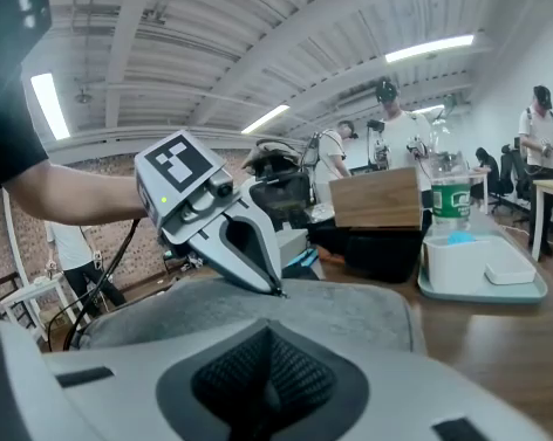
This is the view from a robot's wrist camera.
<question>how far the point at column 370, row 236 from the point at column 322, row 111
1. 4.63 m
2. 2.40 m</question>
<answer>1</answer>
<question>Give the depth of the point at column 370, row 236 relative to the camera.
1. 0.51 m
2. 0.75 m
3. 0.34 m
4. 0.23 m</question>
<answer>3</answer>
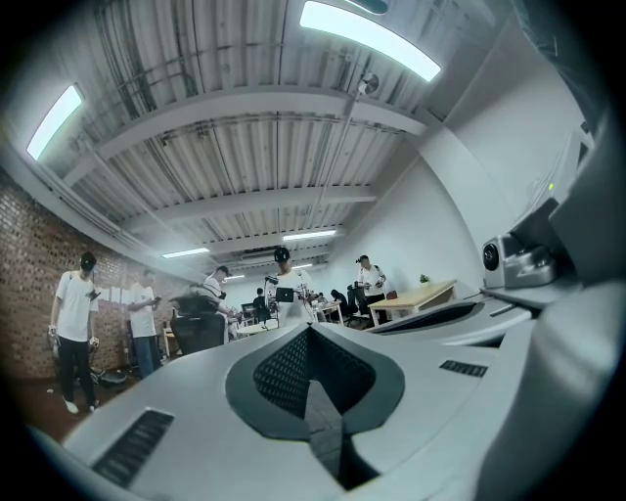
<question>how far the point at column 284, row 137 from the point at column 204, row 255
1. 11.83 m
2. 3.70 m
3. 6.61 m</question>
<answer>2</answer>
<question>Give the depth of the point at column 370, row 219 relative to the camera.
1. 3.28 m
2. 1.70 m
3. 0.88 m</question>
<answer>1</answer>
